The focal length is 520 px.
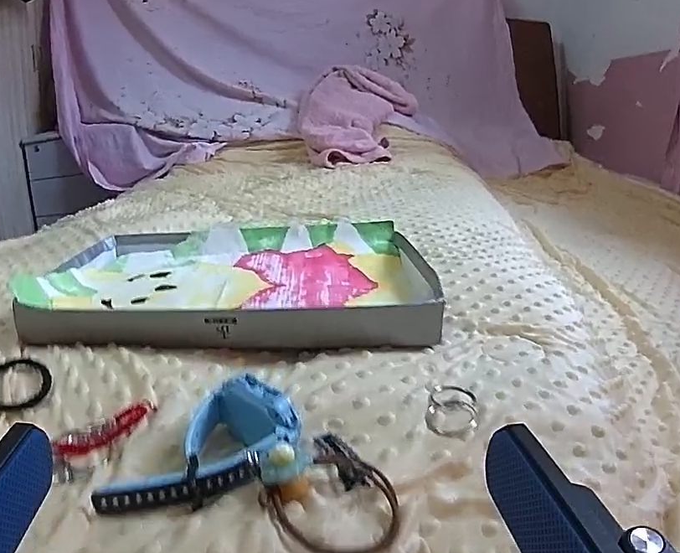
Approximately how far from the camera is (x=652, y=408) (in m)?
0.39

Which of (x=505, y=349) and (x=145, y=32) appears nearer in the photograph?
(x=505, y=349)

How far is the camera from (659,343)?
48.7 centimetres

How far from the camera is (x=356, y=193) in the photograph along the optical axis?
3.186 feet

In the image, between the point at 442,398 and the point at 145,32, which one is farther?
the point at 145,32

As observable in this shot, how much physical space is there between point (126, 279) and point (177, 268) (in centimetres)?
5.9

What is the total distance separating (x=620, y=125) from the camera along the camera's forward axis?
1.41 m

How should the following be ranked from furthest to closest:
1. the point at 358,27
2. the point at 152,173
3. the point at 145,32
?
the point at 358,27 → the point at 145,32 → the point at 152,173

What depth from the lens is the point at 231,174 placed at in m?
1.19

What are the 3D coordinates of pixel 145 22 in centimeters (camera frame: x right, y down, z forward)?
(-65.5, -90.2, 155.7)

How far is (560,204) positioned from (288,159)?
735 mm

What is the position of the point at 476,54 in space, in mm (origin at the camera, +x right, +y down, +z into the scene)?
(516, -797, 1712)

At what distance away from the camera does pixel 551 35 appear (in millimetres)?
1715

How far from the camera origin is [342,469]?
246 mm

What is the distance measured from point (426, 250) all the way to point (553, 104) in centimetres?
148.8

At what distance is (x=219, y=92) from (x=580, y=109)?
4.225ft

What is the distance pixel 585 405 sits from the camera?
29.7 cm

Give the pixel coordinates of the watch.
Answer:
[215,454]
